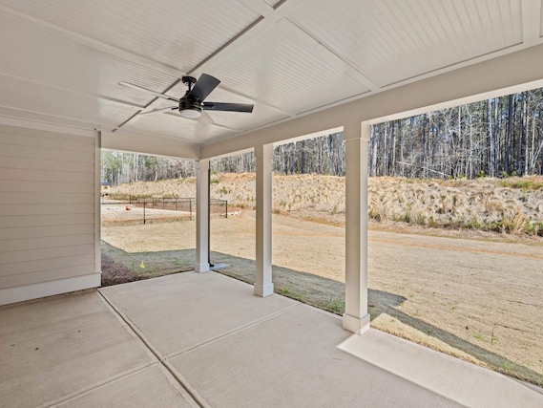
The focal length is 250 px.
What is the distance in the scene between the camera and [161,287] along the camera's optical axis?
4.17 metres

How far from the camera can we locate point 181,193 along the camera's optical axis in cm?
1354

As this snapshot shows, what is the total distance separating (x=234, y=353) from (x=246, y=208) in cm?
884

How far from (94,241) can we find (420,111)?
481 centimetres

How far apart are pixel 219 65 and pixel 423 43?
147 centimetres

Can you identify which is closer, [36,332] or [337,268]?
[36,332]

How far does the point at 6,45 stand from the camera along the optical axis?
5.79 ft

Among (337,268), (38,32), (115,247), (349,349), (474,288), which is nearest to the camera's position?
(38,32)

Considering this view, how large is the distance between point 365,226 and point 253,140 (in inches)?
85.3

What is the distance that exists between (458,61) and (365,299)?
7.56ft

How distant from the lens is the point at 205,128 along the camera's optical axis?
3880mm

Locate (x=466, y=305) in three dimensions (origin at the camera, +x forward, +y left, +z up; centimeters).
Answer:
(344, -263, -137)

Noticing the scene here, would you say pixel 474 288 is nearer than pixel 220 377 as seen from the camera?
No

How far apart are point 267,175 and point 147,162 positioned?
48.3ft

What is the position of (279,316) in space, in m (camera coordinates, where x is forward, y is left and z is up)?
(3.11, -0.09, -1.37)

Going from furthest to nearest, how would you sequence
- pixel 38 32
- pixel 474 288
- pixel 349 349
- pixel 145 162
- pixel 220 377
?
pixel 145 162, pixel 474 288, pixel 349 349, pixel 220 377, pixel 38 32

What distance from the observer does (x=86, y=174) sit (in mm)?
4094

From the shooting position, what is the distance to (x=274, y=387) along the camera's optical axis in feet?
6.28

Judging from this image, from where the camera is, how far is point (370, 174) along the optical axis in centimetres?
702

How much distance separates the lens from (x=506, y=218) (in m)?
4.24

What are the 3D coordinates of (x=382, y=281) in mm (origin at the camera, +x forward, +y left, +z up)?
(4455, -1939, -1353)

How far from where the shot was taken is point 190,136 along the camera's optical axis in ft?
14.4

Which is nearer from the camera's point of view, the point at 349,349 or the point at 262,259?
the point at 349,349
